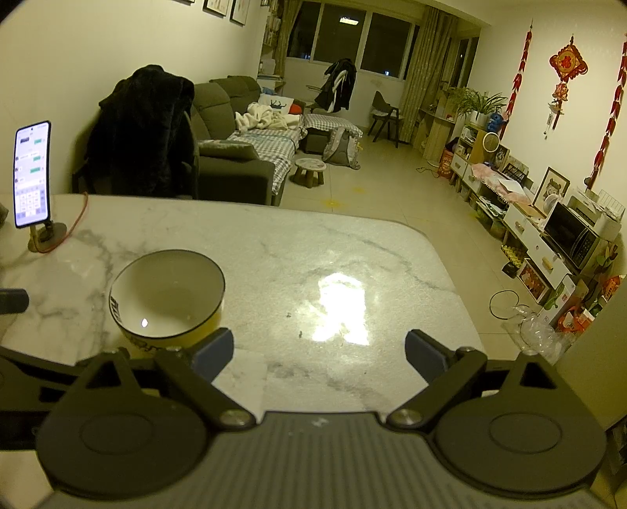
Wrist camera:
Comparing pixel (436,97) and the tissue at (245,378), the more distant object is pixel (436,97).
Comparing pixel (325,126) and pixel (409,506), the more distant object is pixel (325,126).
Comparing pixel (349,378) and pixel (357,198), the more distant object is pixel (357,198).
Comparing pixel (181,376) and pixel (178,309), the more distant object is pixel (178,309).
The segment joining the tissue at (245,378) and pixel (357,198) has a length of 2290 mm.
